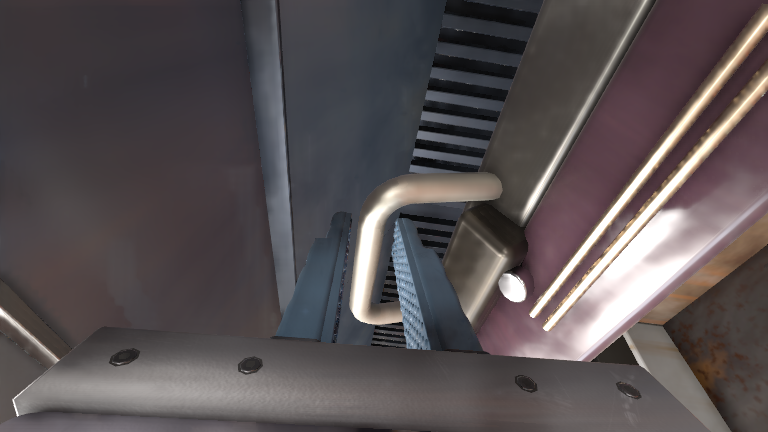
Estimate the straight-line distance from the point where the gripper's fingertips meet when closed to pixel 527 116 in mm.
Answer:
114

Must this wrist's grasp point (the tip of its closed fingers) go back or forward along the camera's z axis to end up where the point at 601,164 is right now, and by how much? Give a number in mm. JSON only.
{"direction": "back", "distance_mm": 55}

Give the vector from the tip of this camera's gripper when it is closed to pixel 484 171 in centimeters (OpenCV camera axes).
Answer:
(7.6, -4.1, 1.5)

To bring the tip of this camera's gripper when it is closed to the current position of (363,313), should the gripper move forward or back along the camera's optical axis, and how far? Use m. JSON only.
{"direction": "forward", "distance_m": 0.069}

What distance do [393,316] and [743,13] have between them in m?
0.268

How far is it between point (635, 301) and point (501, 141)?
11.0 cm

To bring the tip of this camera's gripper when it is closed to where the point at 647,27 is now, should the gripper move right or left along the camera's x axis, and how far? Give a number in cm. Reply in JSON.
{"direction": "right", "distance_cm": 11.3}

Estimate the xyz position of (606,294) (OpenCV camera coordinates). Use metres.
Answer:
(0.110, 0.039, 0.161)

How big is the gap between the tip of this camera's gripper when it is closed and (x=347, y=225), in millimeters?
31

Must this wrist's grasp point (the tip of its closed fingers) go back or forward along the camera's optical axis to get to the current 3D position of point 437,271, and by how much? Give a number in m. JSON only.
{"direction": "back", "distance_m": 0.067}

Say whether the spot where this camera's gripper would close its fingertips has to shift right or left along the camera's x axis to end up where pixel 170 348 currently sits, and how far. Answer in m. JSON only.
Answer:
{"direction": "left", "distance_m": 0.037}

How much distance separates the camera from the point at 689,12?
4.58 inches

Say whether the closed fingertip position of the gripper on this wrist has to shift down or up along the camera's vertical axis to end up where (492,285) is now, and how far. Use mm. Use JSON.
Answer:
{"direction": "down", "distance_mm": 35}

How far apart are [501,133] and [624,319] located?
11.9 centimetres

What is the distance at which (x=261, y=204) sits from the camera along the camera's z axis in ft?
1.104

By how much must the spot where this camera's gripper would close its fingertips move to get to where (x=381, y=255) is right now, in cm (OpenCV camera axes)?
(0.1, 8.9, 61.5)

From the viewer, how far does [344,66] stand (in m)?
0.339

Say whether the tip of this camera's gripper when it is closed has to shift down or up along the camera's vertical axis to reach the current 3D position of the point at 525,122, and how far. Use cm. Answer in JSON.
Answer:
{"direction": "up", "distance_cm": 6.4}

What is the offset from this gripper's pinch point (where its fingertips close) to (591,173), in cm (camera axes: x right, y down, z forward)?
(10.8, -3.1, -5.0)

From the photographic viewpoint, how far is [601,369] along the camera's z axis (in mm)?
79
